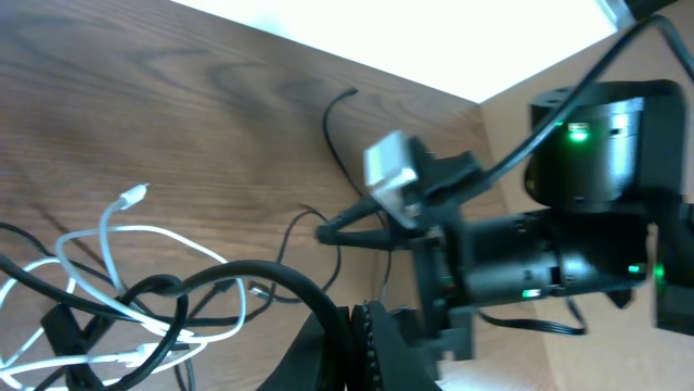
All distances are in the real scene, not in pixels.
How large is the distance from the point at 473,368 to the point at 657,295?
590mm

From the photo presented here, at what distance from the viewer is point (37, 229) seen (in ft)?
1.053

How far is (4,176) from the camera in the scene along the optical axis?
0.317m

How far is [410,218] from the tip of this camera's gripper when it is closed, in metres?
0.101

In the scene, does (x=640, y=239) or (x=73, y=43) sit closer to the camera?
(x=640, y=239)

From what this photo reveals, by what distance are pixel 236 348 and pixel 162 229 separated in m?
0.161

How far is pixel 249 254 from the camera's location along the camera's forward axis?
451mm

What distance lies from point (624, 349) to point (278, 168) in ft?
2.862

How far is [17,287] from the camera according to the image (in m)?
0.303

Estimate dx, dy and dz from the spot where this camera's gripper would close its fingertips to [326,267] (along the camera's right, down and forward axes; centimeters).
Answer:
(-3.3, 7.3, 43.0)

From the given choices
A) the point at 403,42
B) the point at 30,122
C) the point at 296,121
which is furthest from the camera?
the point at 403,42

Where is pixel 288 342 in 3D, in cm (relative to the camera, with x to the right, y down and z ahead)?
(-7.8, 18.9, 45.3)

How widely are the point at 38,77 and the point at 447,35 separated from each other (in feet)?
2.090

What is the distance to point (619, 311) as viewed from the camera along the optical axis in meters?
0.798

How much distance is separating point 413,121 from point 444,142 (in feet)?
0.373

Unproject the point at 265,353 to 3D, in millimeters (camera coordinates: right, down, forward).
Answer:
(-103, 192, 429)

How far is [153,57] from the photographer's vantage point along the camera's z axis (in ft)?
1.435

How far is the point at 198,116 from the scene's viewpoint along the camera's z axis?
45.6 cm

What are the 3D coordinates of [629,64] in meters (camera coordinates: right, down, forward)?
(0.613, -0.287, 0.763)

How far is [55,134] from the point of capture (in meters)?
0.350

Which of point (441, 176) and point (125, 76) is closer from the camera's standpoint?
point (441, 176)

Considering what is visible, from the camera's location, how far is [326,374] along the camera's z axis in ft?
0.224

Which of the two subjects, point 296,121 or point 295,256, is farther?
point 296,121

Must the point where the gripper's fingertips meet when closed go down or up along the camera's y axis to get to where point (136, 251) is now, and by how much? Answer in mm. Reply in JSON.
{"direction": "down", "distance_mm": 25}

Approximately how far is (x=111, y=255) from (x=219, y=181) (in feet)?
0.478

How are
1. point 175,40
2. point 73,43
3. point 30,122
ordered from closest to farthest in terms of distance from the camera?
point 30,122
point 73,43
point 175,40

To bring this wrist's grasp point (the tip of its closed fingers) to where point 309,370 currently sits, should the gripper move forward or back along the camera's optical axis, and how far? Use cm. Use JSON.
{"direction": "back", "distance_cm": 3.5}
